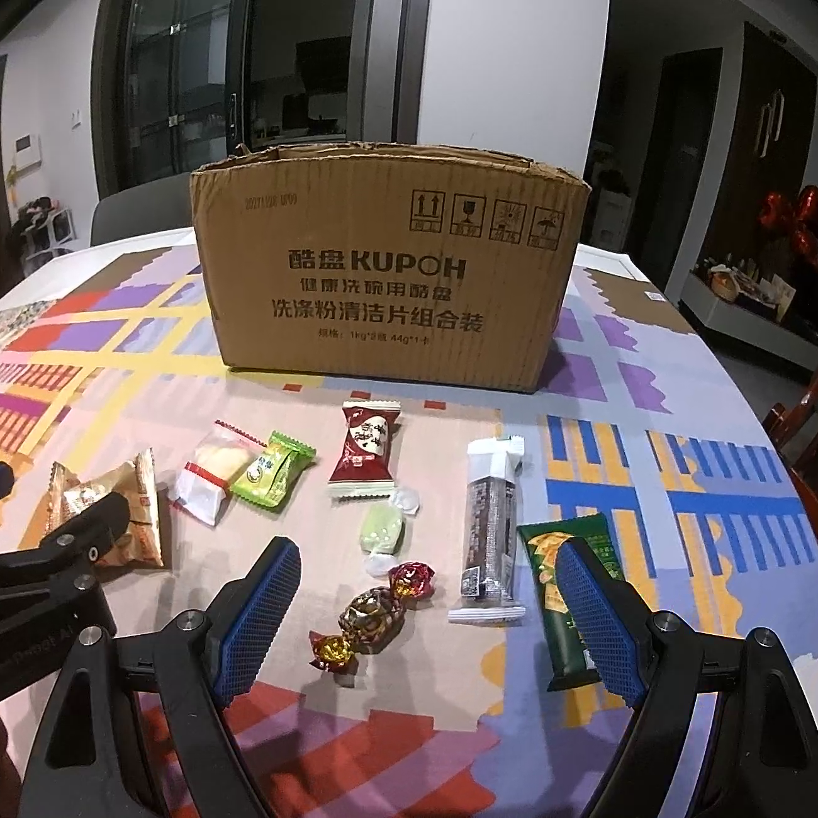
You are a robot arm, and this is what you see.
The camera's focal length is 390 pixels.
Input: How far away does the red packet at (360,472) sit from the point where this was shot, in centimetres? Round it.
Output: Roughly 20 centimetres.
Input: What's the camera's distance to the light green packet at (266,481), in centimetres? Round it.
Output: Roughly 19 centimetres.
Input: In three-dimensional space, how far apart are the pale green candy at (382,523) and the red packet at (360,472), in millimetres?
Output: Roughly 31 millimetres.
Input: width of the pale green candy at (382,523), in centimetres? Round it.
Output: Roughly 2 centimetres.
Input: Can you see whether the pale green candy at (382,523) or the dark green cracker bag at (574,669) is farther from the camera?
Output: The pale green candy.
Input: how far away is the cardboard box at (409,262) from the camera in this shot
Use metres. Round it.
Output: Roughly 0.20 metres.
